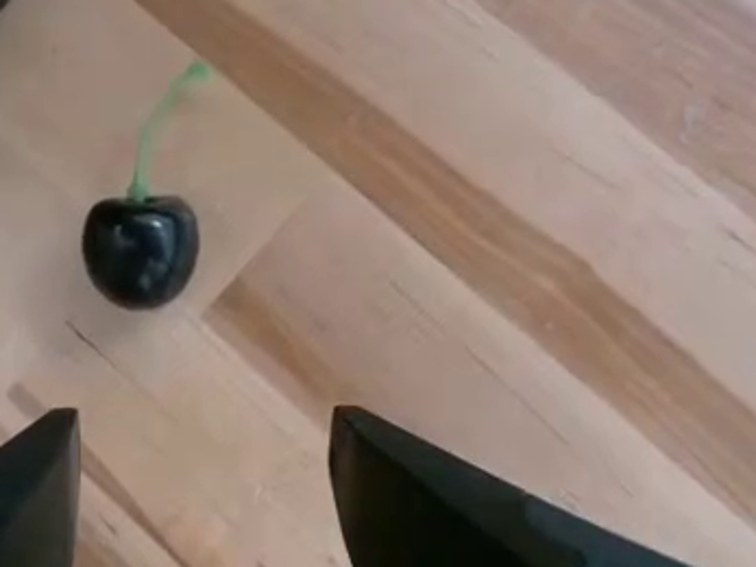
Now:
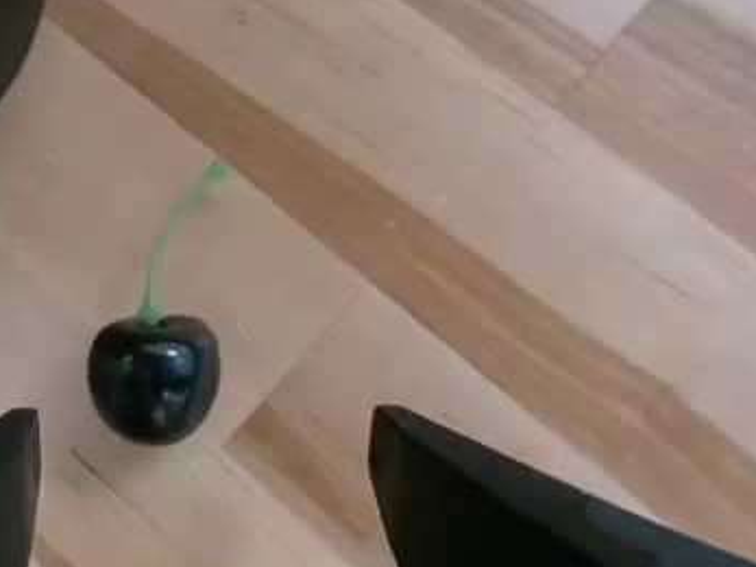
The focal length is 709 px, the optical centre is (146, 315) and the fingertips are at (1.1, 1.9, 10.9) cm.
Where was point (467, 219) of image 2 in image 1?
[419, 114]
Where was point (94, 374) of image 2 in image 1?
[88, 245]
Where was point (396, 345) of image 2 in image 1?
[353, 225]
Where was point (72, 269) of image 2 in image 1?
[70, 159]
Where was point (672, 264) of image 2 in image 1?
[591, 155]
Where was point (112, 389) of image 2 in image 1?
[104, 258]
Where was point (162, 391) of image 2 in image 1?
[148, 259]
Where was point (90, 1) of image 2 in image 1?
out of view
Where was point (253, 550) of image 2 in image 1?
[225, 407]
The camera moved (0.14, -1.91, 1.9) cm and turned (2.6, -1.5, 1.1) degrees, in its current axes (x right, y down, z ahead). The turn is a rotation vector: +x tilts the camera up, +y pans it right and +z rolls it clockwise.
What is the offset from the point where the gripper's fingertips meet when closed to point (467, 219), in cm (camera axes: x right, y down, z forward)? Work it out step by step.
Match in image 1: (419, 114)
Lens distortion: small
With the camera's turn undone = (419, 114) rotated by (-2.6, 1.5, -1.1) degrees = (434, 141)
Disparity in y = 141 − 219 = -78 px
Pixels from centre = 141 − 315 = -174 px
Depth = (focal length × move down − pixels from centre × move ahead) / disparity = (709 × (-1.91) − (-174) × 1.9) / (-78) = (-1354.19 − (-330.6)) / (-78) = -1023.59 / (-78) = 13.1 cm
Right of the camera = (x − centre x) × depth / focal length = (467 − 146) × 13.1 / 709 = 5.9 cm
Down from the camera = (y − centre y) × depth / focal length = (219 − 315) × 13.1 / 709 = -1.8 cm
Offset = (right, down, depth) − fingertips = (5.9, -1.8, 13.1) − (1.1, 1.9, 10.9) = (4.8, -3.7, 2.2) cm
Is that point where the fingertips would close? no
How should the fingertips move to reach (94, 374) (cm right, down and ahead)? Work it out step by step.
Match in image 1: (88, 245)
Lens distortion: small
With the camera's turn undone = (88, 245) rotated by (-2.6, 1.5, -1.1) degrees = (106, 278)
Disparity in y = 278 − 374 = -96 px
Pixels from centre = 278 − 315 = -37 px
Depth = (focal length × move down − pixels from centre × move ahead) / disparity = (709 × (-1.91) − (-37) × 1.9) / (-96) = (-1354.19 − (-70.3)) / (-96) = -1283.89 / (-96) = 13.4 cm
Right of the camera = (x − centre x) × depth / focal length = (94 − 146) × 13.4 / 709 = -1.0 cm
Down from the camera = (y − centre y) × depth / focal length = (374 − 315) × 13.4 / 709 = 1.1 cm
Offset = (right, down, depth) − fingertips = (-1.0, 1.1, 13.4) − (1.1, 1.9, 10.9) = (-2.1, -0.8, 2.5) cm
Is that point where the fingertips would close? no
